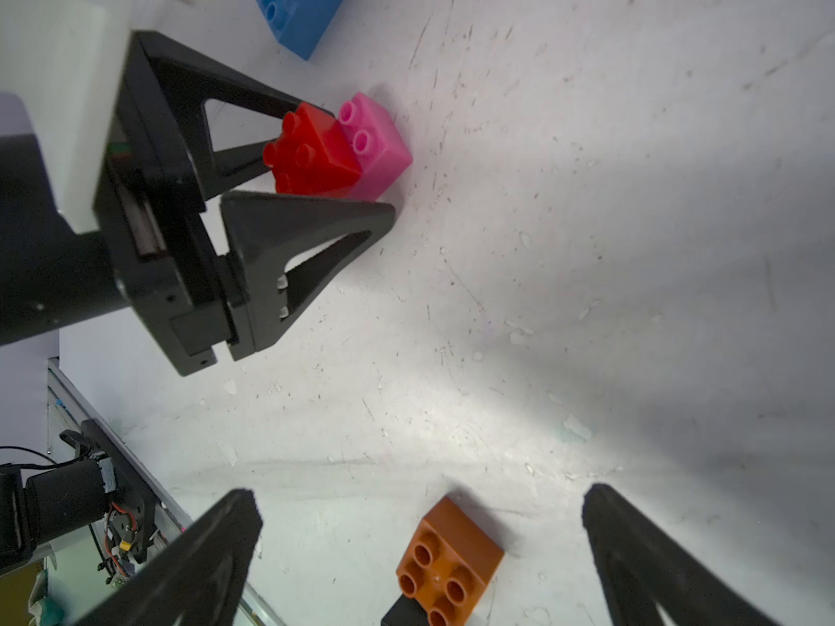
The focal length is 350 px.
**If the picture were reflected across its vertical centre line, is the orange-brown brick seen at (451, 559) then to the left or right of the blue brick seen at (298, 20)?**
Left.

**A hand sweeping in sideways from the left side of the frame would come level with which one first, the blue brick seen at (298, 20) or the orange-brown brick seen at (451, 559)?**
The blue brick.

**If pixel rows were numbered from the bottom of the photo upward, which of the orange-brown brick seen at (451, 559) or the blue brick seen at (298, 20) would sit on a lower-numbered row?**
The orange-brown brick.

